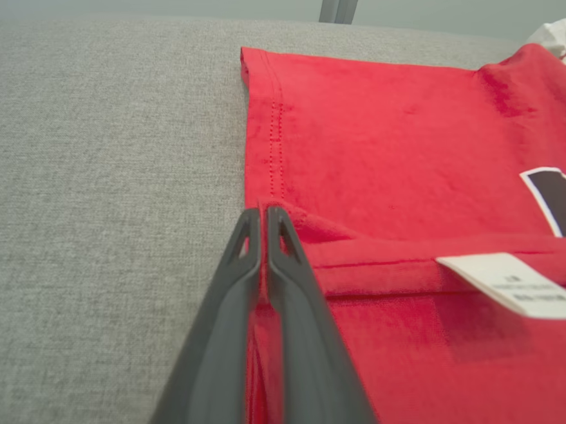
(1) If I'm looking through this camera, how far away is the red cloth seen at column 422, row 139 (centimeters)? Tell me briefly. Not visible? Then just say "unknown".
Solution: 18.3 cm or so.
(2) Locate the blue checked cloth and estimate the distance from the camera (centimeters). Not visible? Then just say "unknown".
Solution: unknown
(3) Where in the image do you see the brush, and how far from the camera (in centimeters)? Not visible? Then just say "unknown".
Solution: unknown
